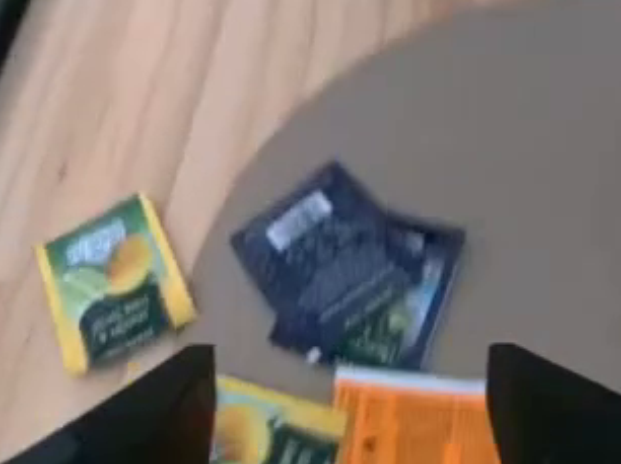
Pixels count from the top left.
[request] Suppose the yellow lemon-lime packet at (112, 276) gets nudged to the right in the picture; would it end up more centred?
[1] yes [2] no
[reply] [1]
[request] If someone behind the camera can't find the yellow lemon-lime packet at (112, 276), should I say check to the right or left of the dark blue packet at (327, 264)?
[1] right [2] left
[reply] [2]
